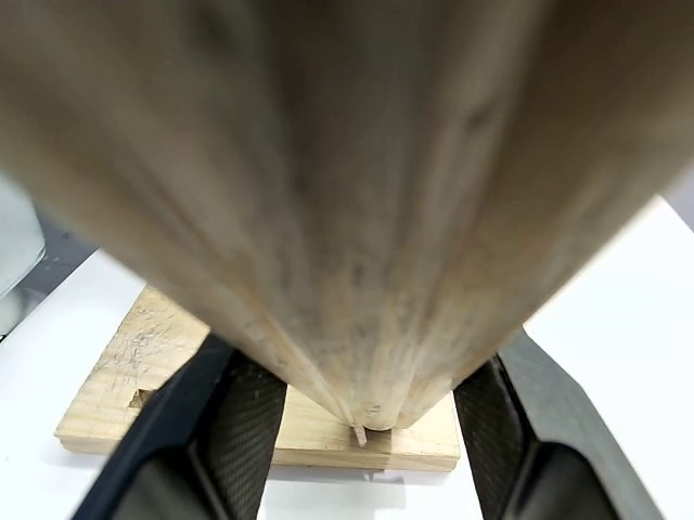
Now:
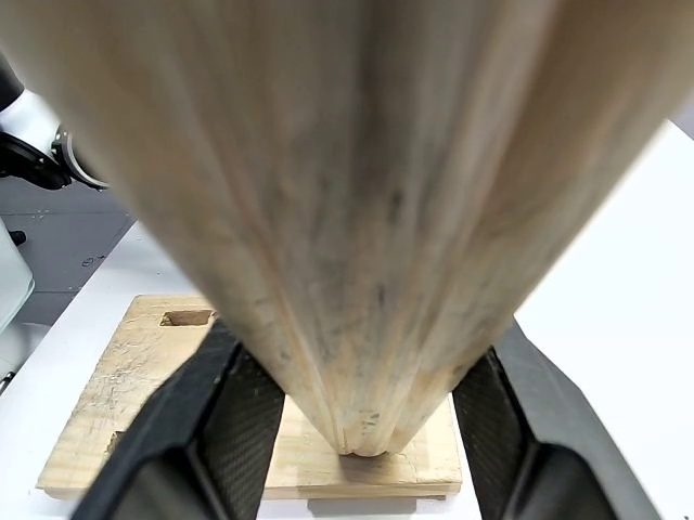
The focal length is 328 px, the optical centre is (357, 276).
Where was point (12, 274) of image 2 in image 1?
[27, 238]
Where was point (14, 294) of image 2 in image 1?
[25, 258]
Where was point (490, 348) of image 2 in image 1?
on the gripper
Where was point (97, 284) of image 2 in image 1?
[98, 259]
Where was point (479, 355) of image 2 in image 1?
on the gripper
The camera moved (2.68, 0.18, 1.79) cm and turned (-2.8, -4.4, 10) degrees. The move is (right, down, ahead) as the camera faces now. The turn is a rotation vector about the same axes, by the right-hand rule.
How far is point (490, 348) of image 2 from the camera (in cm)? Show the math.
Same point in image 1: it moves with the camera, so can't triangulate
Depth by eye ≈ 6.5 cm
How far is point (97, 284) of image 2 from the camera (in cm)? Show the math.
Same point in image 1: (98, 259)
Lens distortion: small
With the camera's turn undone = (98, 259) rotated by (2.8, 4.4, -10) degrees = (136, 285)
Disparity in x = 136 - 97 = 39 px
Pixels from centre = 136 - 357 = -221 px
Depth = (focal length × move right - pixels from centre × move ahead) / disparity = (328 × 2.68 - (-221) × 1.79) / 39 = (879.04 - (-395.59)) / 39 = 1274.63 / 39 = 32.7 cm
